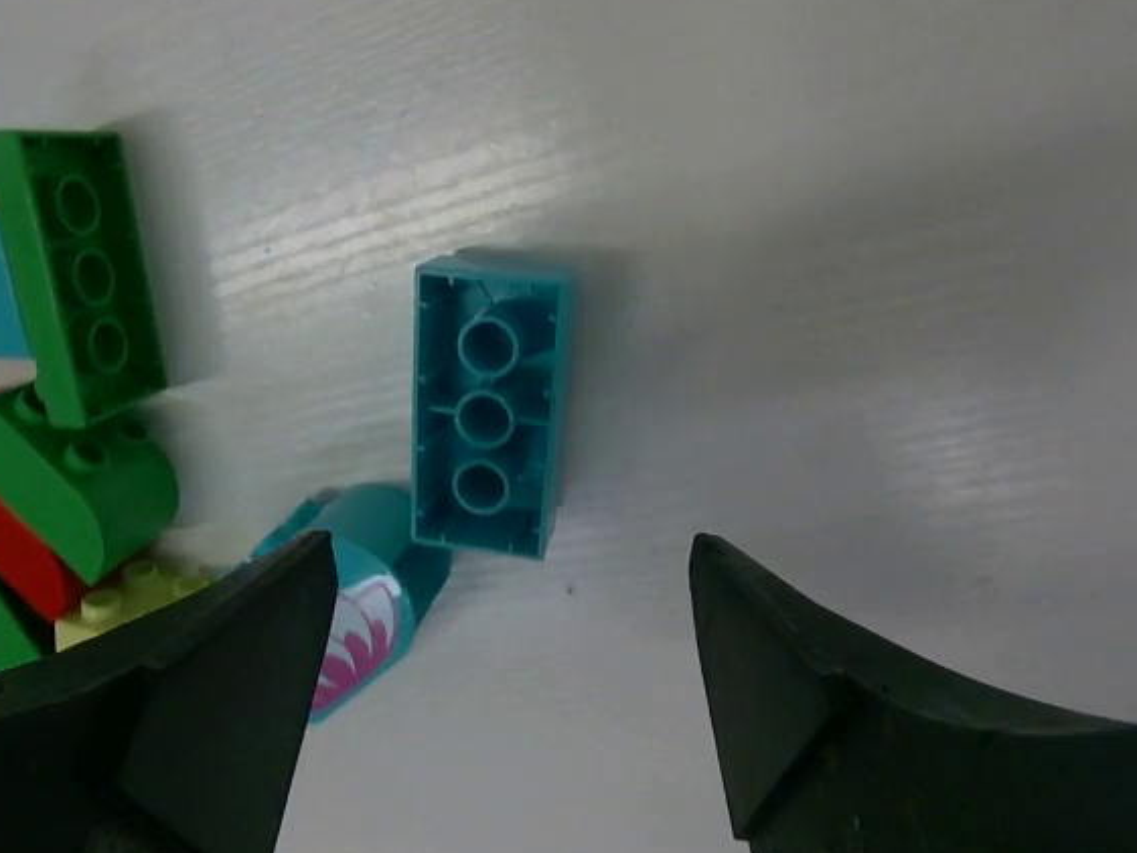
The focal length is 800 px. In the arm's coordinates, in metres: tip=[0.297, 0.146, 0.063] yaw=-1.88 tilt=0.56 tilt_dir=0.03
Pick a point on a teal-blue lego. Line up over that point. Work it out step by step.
Teal-blue lego: pixel (493, 315)
Going straight down, the gripper lands at: (543, 492)
Error right in the image ≈ -0.009 m
Error up in the image ≈ 0.040 m
Image right, in the arm's axes = (cos(yaw), sin(yaw)) = (cos(-1.88), sin(-1.88)) = (-0.304, -0.953)
Image up, in the arm's axes = (-sin(yaw), cos(yaw)) = (0.953, -0.304)
Move = error right × image right + error up × image up = -0.009 × (-0.304, -0.953) + 0.040 × (0.953, -0.304) = (0.041, -0.004) m
Goal = tip + move = (0.297, 0.146) + (0.041, -0.004) = (0.338, 0.142) m
Distance to move = √(0.041² + (-0.004)²) = 0.041 m
Lined up already (within 0.02 m)? 0.041 ≥ 0.02, so no
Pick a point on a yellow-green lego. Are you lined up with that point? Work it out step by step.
Yellow-green lego: pixel (150, 584)
Going straight down, the gripper lands at: (543, 492)
Error right in the image ≈ -0.111 m
Error up in the image ≈ -0.038 m
Image right, in the arm's axes = (cos(yaw), sin(yaw)) = (cos(-1.88), sin(-1.88)) = (-0.304, -0.953)
Image up, in the arm's axes = (-sin(yaw), cos(yaw)) = (0.953, -0.304)
Move = error right × image right + error up × image up = -0.111 × (-0.304, -0.953) + (-0.038) × (0.953, -0.304) = (-0.002, 0.117) m
Goal = tip + move = (0.297, 0.146) + (-0.002, 0.117) = (0.295, 0.263) m
Distance to move = √((-0.002)² + 0.117²) = 0.117 m
Lined up (within 0.02 m)? 0.117 ≥ 0.02, so no
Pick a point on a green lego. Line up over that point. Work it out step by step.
Green lego: pixel (61, 193)
Going straight down, the gripper lands at: (543, 492)
Error right in the image ≈ -0.105 m
Error up in the image ≈ 0.064 m
Image right, in the arm's axes = (cos(yaw), sin(yaw)) = (cos(-1.88), sin(-1.88)) = (-0.304, -0.953)
Image up, in the arm's axes = (-sin(yaw), cos(yaw)) = (0.953, -0.304)
Move = error right × image right + error up × image up = -0.105 × (-0.304, -0.953) + 0.064 × (0.953, -0.304) = (0.093, 0.081) m
Goal = tip + move = (0.297, 0.146) + (0.093, 0.081) = (0.390, 0.227) m
Distance to move = √(0.093² + 0.081²) = 0.123 m
Lined up already (within 0.02 m)? 0.123 ≥ 0.02, so no
